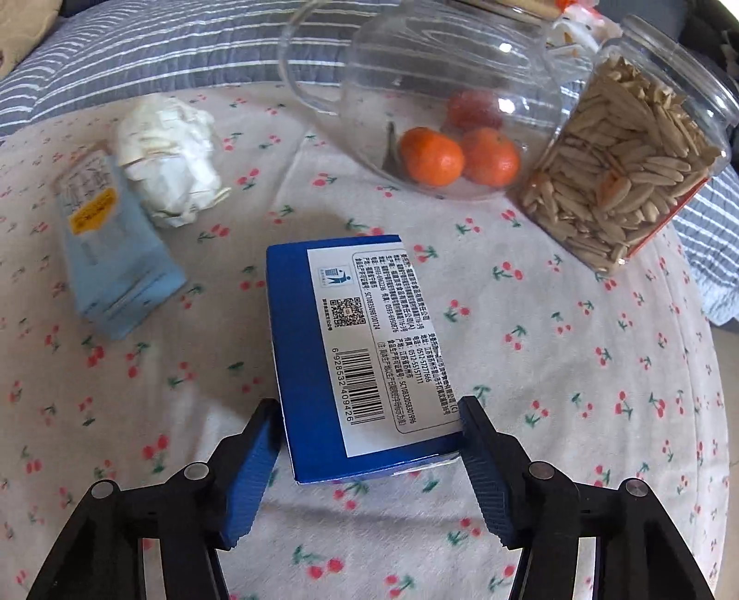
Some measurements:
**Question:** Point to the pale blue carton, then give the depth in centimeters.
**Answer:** x=116, y=259, 10.4 centimetres

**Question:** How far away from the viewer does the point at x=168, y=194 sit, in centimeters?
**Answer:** 12.6

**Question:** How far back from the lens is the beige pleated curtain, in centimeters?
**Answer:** Not found.

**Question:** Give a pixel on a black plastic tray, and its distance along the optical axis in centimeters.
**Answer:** Not in the image.

